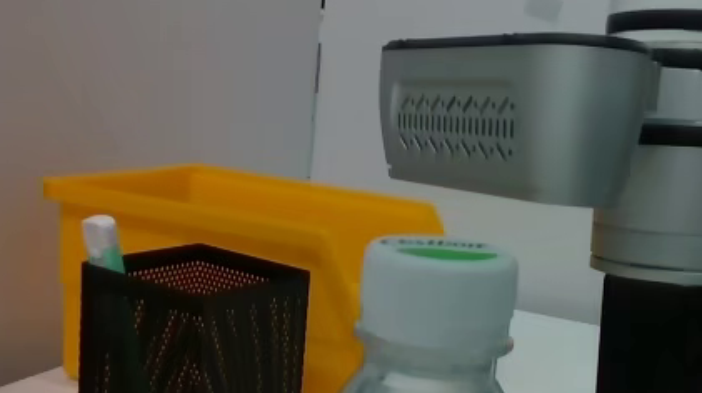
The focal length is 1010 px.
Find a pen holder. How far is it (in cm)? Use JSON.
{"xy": [194, 335], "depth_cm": 41.6}
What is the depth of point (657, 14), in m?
0.273
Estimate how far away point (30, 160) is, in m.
0.624
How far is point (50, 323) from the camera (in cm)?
66.1
